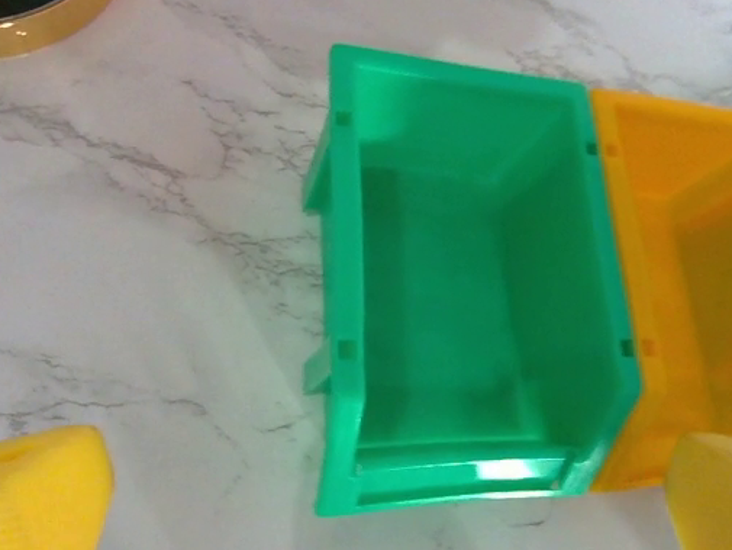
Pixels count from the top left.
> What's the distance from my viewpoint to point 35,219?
Roughly 25.3 centimetres from the viewpoint.
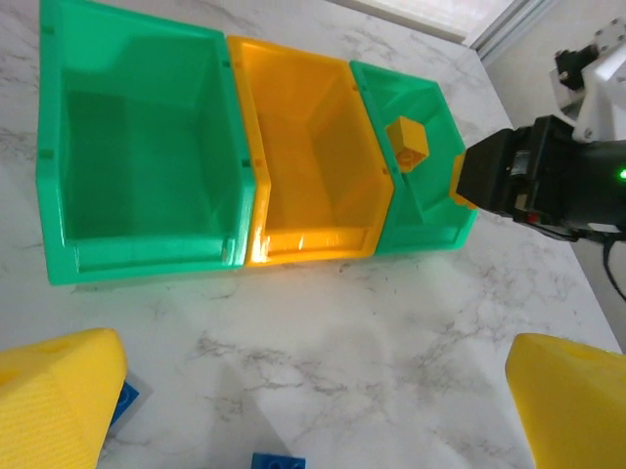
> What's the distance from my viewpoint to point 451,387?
Roughly 36.0 centimetres from the viewpoint.
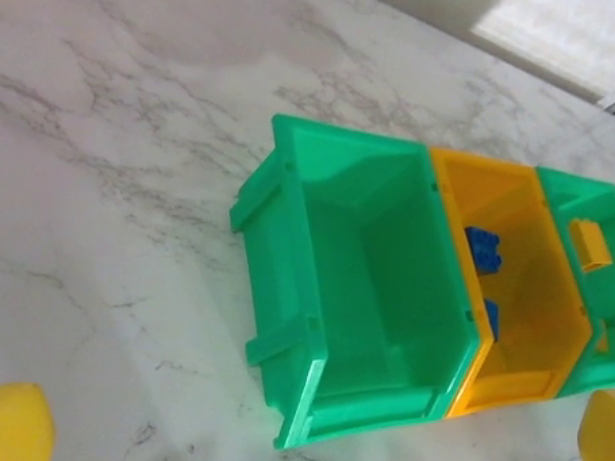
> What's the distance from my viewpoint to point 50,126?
Roughly 31.7 centimetres from the viewpoint.
